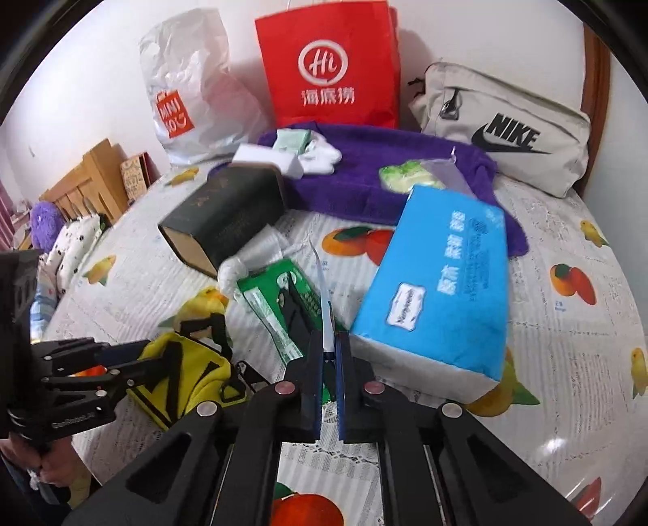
- From where this photo was taken, how far away is pixel column 343, row 140 in inches? Digits only.
= 15.1
- Pixel column 398, row 304 vs pixel column 429, row 92, which is nearer the lens?
= pixel column 398, row 304
- depth of pixel column 493, row 243
I need it in inches. Digits only.
= 5.7
